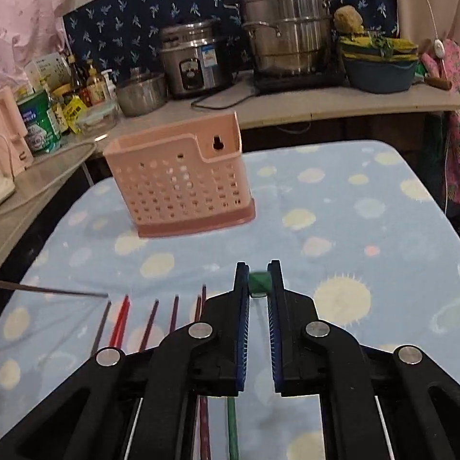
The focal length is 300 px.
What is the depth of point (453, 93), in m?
0.738
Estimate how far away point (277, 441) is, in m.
0.181
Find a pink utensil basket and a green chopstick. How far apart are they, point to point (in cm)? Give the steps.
Pink utensil basket: at (180, 176), depth ~ 37.9 cm
Green chopstick: at (231, 402), depth ~ 21.7 cm
Difference in the image plane ~ 22.1 cm
Depth difference = 37.9 - 21.7 = 16.2 cm
Total distance = sqrt(difference in the image plane**2 + depth difference**2) = sqrt(22.1**2 + 16.2**2) = 27.4 cm
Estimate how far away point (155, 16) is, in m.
1.017
